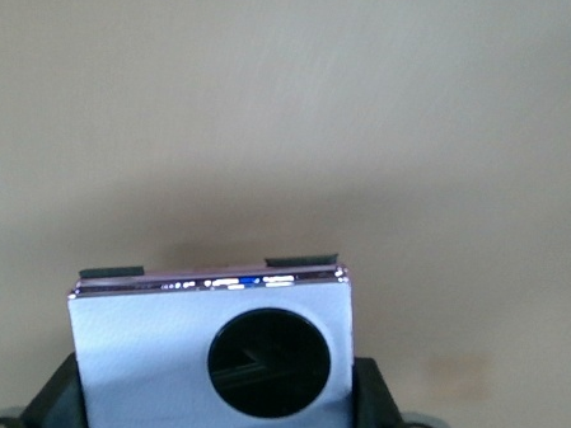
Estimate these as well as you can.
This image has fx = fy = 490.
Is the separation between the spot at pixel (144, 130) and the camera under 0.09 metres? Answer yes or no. No.
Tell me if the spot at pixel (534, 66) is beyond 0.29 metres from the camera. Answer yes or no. No.
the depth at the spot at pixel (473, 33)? The camera is 0.221 metres from the spot at pixel (473, 33).
